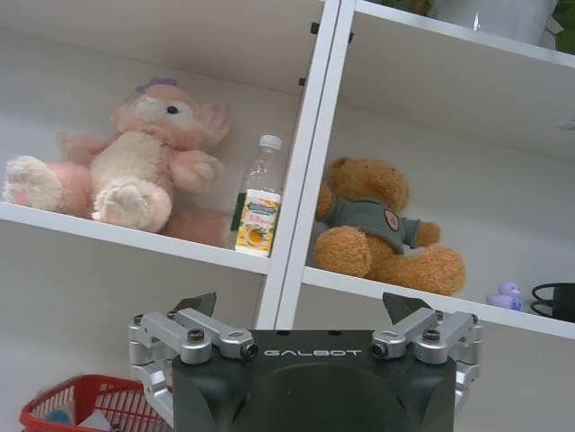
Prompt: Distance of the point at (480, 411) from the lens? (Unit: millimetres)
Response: 609

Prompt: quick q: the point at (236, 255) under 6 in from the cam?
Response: no

